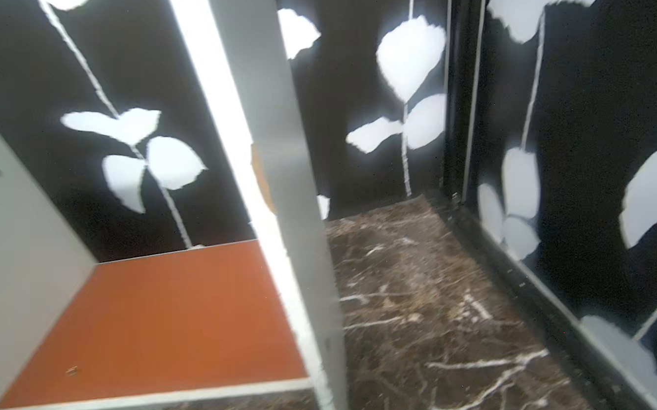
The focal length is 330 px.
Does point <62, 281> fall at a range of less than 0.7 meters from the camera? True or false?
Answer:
True.
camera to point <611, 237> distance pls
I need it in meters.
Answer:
Point <611, 237> sits about 0.33 meters away.
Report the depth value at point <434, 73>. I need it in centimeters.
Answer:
About 51 centimeters from the camera.
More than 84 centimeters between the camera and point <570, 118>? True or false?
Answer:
False.
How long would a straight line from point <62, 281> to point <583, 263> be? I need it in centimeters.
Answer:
Just about 54 centimeters.
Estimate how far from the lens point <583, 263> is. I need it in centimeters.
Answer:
Depth: 37 centimeters.
